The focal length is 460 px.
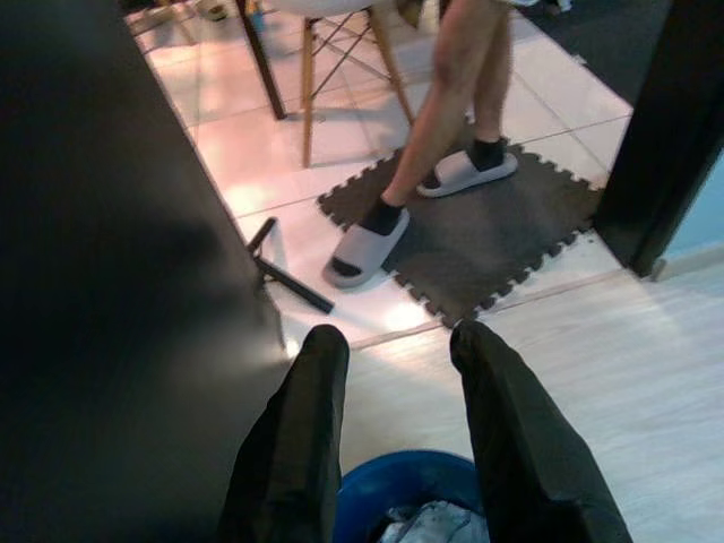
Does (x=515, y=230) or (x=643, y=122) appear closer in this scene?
(x=643, y=122)

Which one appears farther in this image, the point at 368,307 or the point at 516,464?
the point at 368,307

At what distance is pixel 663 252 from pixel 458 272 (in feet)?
1.291

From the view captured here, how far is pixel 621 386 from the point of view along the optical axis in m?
0.817

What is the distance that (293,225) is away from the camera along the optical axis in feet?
3.766

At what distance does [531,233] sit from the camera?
3.397 feet

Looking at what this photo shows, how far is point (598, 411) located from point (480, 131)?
2.143ft

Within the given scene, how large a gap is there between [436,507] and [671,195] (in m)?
0.657

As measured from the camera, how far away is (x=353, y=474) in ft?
1.866

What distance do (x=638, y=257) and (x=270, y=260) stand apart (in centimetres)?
79.1

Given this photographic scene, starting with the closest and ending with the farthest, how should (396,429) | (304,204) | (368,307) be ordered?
1. (396,429)
2. (368,307)
3. (304,204)

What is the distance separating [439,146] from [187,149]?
0.492 metres

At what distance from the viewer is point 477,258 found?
1.009m

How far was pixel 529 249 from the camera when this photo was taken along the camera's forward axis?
1009 mm

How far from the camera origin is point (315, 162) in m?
1.298

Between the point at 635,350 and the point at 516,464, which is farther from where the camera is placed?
the point at 635,350

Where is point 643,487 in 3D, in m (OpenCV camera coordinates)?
(0.431, 0.341, 0.712)

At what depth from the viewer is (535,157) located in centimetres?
118.9

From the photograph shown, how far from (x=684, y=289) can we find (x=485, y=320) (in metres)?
0.409

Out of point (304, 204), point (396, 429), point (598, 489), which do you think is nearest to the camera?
point (598, 489)

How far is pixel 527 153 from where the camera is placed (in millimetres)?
1206

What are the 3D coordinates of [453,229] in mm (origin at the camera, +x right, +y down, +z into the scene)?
(201, -92, 1070)

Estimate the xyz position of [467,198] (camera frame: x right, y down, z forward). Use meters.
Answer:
(0.247, -0.171, 1.125)
